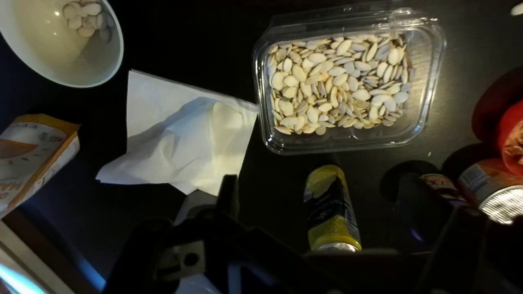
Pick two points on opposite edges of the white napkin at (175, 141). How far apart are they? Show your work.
Actual span ≈ 16.6 cm
Opposite edges: (127, 129), (242, 160)
Apparent span = sqrt((242 - 127)^2 + (160 - 129)^2) = 119 px
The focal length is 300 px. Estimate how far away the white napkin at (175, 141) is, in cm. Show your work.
Distance from the camera = focal length * actual span / apparent span = 300 * 16.6 / 119 = 41.8 cm
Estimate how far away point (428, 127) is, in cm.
40.9
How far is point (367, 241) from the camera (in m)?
0.545
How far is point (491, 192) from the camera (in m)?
0.401
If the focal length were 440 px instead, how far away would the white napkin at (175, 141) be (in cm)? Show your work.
Distance from the camera = focal length * actual span / apparent span = 440 * 16.6 / 119 = 61.4 cm
